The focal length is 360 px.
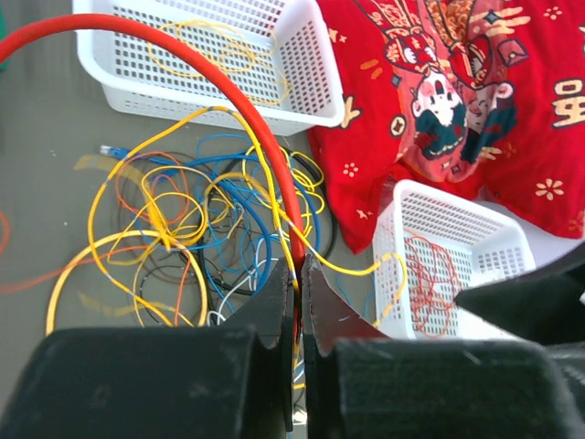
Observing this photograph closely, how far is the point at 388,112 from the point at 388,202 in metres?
0.167

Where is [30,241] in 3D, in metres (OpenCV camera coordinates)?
(-0.276, 0.023, 0.366)

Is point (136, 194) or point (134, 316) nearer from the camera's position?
point (134, 316)

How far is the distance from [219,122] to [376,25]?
0.310m

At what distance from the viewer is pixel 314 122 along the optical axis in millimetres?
498

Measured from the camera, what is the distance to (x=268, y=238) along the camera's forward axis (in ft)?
1.668

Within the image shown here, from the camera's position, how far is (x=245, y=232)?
1.629 feet

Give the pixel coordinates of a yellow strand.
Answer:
[265,175]

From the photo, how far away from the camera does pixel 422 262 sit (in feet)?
2.181

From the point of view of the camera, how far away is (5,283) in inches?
13.56

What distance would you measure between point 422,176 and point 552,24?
321 millimetres

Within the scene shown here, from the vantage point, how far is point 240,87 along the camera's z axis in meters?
0.580

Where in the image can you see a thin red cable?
(232, 91)

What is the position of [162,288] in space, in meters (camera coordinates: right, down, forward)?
(-0.159, 0.080, 0.418)

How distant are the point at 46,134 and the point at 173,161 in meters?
0.143

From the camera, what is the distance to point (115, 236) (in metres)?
0.401

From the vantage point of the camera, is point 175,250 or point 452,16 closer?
point 175,250

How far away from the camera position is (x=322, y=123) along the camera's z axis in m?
0.506

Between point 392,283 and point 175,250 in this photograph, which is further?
point 392,283
